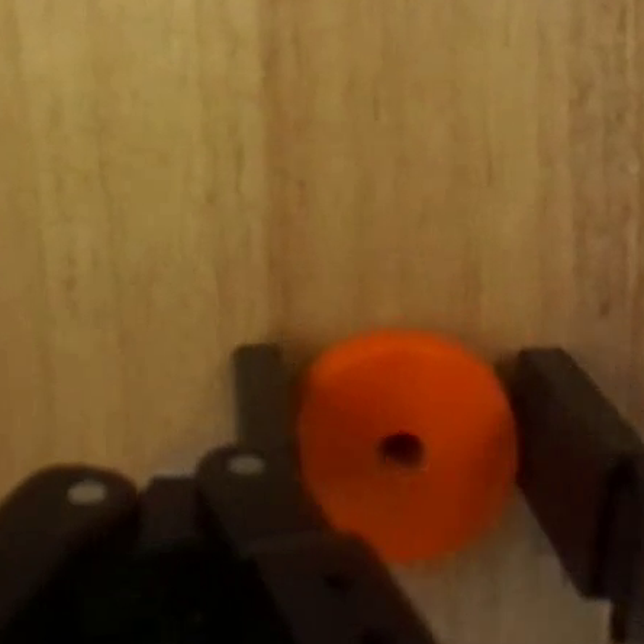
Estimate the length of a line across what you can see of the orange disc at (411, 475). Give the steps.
Actual span ≈ 3.6 cm
Edges: (393, 330), (422, 561)
Span in pixels = √((422 − 393)² + (561 − 330)²) = 233 px
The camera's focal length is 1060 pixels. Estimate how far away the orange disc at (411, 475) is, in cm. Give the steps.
Distance = focal length × actual span ÷ span in pixels = 1060 × 3.6 ÷ 233 = 16.4 cm
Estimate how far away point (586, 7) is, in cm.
15.6
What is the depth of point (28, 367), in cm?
17.1
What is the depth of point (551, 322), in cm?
16.7
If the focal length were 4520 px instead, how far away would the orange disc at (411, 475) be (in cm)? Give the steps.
Distance = focal length × actual span ÷ span in pixels = 4520 × 3.6 ÷ 233 = 69.8 cm
